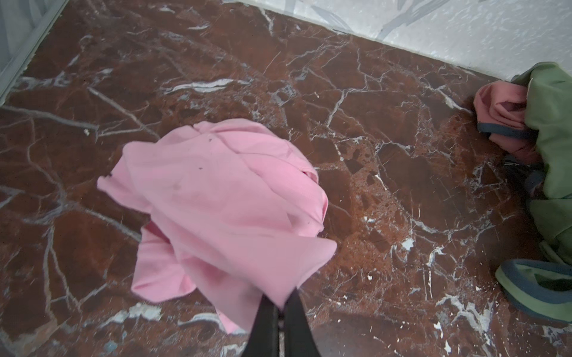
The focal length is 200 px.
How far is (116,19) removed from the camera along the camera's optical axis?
308mm

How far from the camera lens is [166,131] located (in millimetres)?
272

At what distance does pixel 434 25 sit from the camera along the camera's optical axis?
407mm

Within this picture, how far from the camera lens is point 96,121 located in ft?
0.846

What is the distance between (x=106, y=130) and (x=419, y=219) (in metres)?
0.454

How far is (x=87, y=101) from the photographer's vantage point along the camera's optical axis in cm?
26.3

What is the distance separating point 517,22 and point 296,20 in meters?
0.432

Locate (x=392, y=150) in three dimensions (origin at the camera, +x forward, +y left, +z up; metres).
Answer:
(0.336, -0.180, 0.043)

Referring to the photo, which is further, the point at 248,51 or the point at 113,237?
the point at 248,51

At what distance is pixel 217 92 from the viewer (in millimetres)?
303

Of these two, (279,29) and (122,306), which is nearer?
(122,306)

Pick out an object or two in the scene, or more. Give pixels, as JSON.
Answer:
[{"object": "pink cloth", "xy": [222, 200]}]

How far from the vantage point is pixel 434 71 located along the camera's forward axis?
416 mm

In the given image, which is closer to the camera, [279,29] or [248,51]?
[248,51]

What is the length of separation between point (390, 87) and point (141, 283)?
1.505 ft

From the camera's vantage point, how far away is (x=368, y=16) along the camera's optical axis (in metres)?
0.406

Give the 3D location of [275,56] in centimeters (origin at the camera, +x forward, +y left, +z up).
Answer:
(34.7, 1.6, 19.6)

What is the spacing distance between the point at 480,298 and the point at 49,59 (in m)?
0.676
